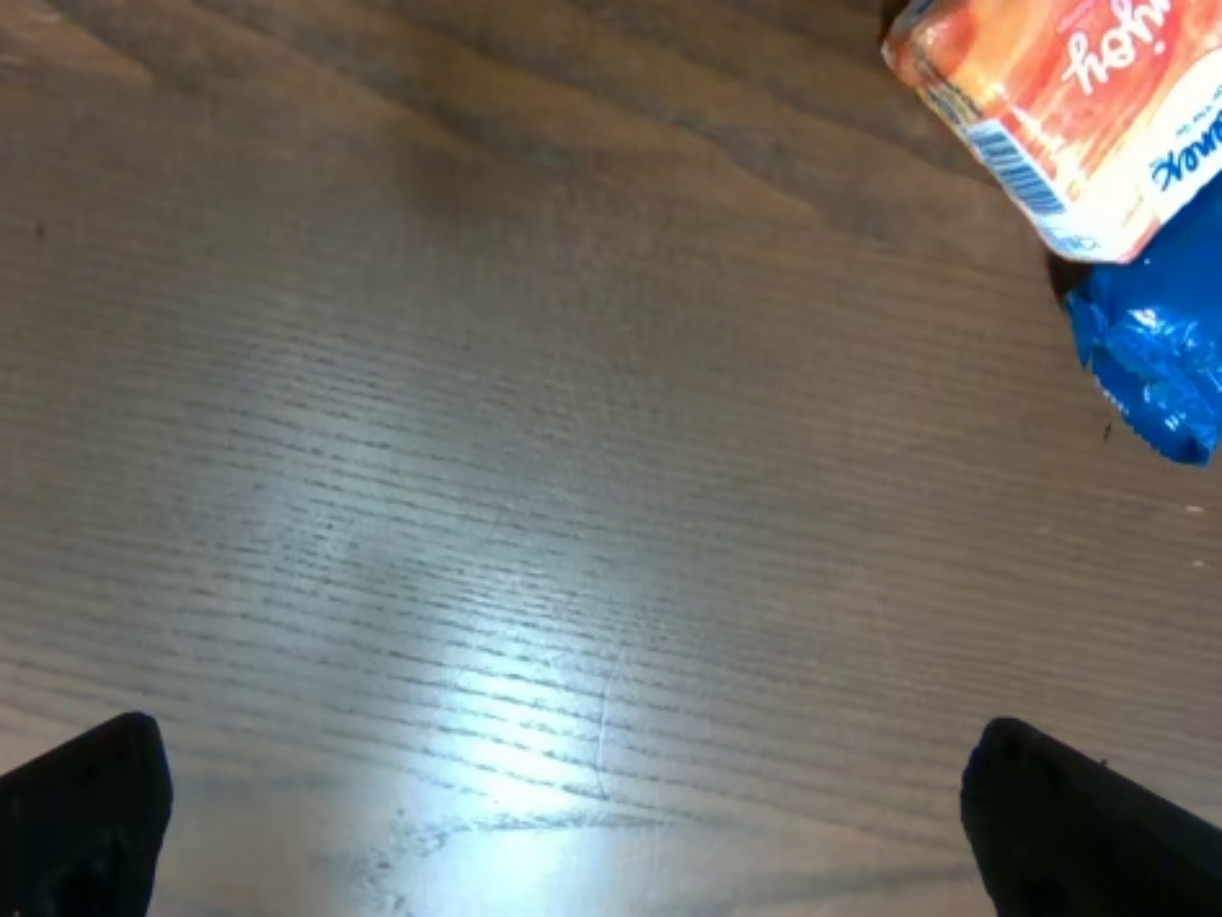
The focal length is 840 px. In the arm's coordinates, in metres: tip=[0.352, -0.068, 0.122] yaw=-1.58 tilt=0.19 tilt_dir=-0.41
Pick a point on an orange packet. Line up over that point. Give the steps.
Orange packet: at (1104, 94)
Where the gripper would land: (520, 451)
Error right in the picture: about 0.123 m
Error up in the picture: about 0.086 m
Picture right, in the arm's axes = (cos(yaw), sin(yaw)) = (cos(-1.58), sin(-1.58)) = (-0.009, -1.000)
Picture up, in the arm's axes = (-sin(yaw), cos(yaw)) = (1.000, -0.009)
Move = error right * picture right + error up * picture up = 0.123 * (-0.009, -1.000) + 0.086 * (1.000, -0.009) = (0.085, -0.124) m
Goal = tip + move = (0.352, -0.068) + (0.085, -0.124) = (0.437, -0.192) m
Distance to move = sqrt(0.085^2 + (-0.124)^2) = 0.150 m
Already lined up (within 0.02 m)? 0.150 >= 0.02, so no
